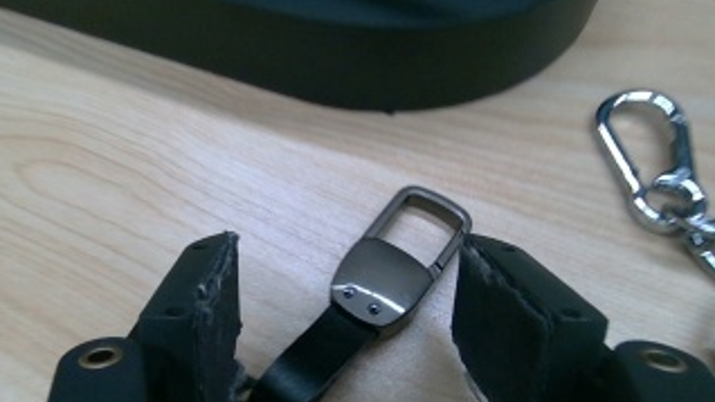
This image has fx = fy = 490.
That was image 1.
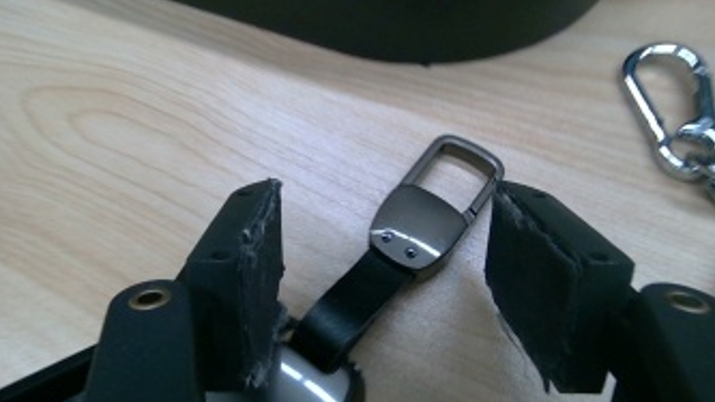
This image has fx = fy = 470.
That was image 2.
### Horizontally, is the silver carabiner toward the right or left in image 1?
Right.

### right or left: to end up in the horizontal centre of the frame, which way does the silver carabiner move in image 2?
Left.

